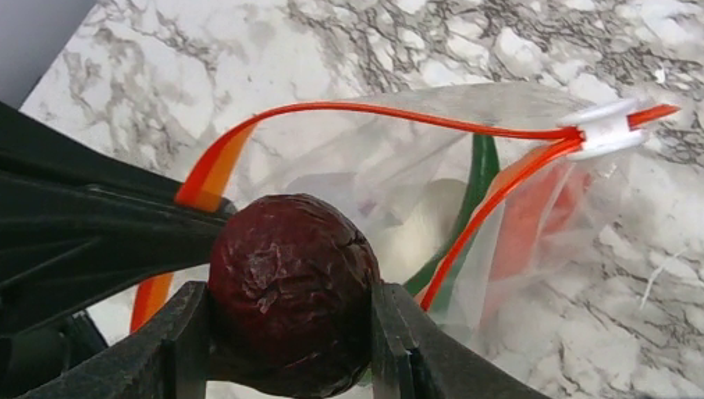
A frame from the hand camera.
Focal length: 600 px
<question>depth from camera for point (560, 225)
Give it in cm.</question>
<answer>36</answer>
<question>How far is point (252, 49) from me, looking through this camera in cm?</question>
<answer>49</answer>
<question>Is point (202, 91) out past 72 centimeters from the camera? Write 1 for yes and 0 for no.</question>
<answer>0</answer>
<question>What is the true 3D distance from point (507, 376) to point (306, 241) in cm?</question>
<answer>6</answer>
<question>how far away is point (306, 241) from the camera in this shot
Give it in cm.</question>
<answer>13</answer>
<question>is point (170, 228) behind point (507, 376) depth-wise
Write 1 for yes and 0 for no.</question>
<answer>1</answer>
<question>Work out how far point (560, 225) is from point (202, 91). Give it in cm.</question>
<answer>30</answer>
